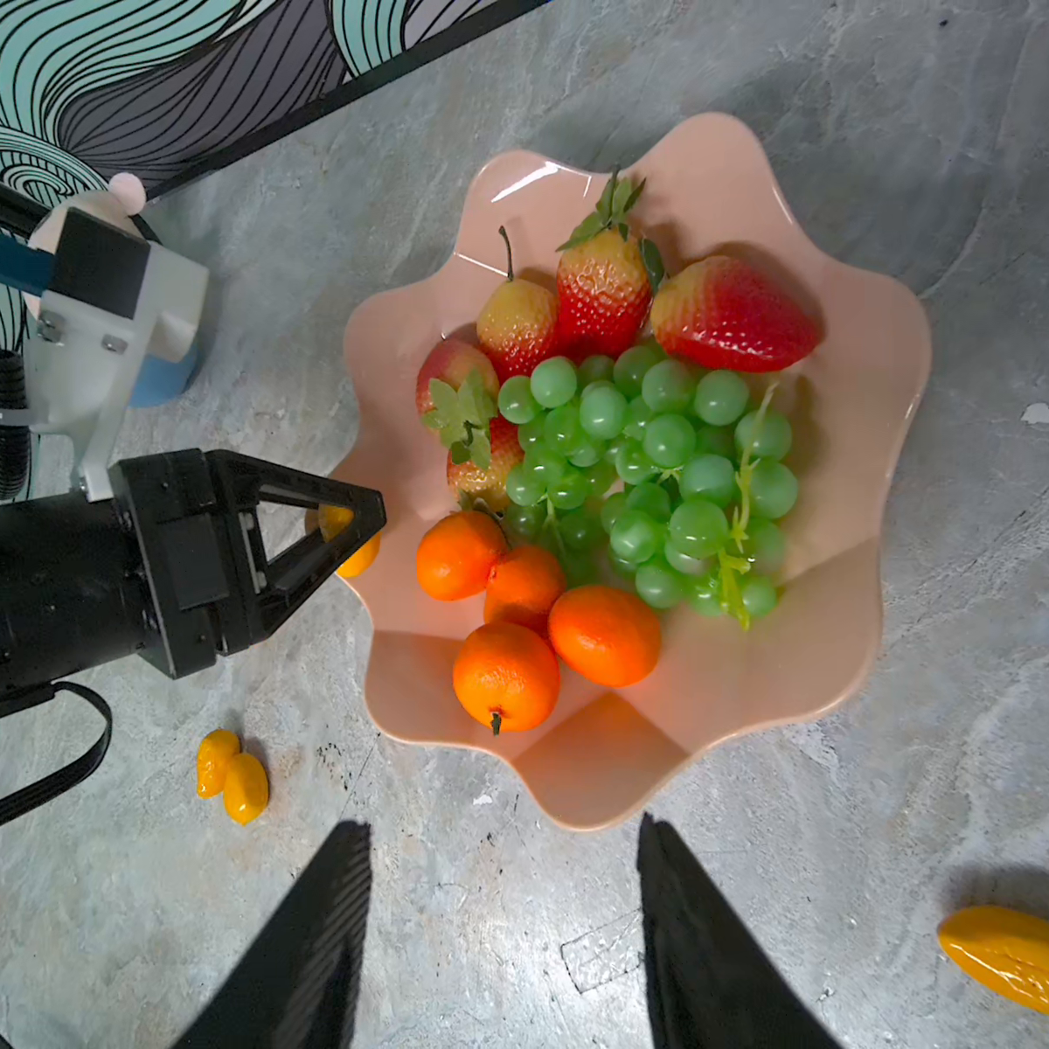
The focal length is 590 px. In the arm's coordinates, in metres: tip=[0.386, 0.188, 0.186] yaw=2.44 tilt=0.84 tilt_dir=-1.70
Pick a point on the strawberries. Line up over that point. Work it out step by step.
Strawberries: pixel (733, 313)
Going straight down, the gripper lands at: (490, 853)
Offset right in the picture: about 0.030 m
Offset up in the picture: about 0.132 m
Picture right, in the arm's axes = (cos(yaw), sin(yaw)) = (cos(2.44), sin(2.44)) = (-0.764, 0.645)
Picture up, in the arm's axes = (-sin(yaw), cos(yaw)) = (-0.645, -0.764)
Move = offset right * picture right + offset up * picture up = 0.030 * (-0.764, 0.645) + 0.132 * (-0.645, -0.764) = (-0.108, -0.081) m
New position = tip + move = (0.386, 0.188) + (-0.108, -0.081) = (0.278, 0.107) m
Distance to move = sqrt((-0.108)^2 + (-0.081)^2) = 0.135 m
Lined up before moving (within 0.02 m)? 0.135 >= 0.02, so no
